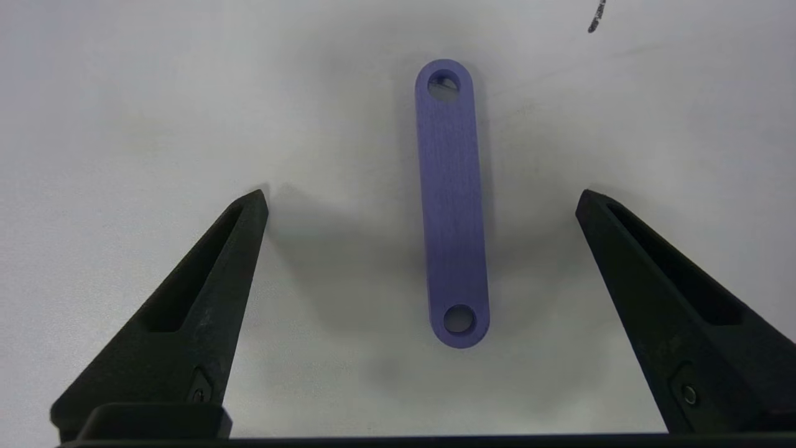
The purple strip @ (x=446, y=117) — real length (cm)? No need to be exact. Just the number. 9
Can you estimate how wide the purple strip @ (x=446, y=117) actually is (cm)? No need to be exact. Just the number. 2
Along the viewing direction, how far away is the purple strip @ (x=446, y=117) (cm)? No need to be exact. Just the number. 12
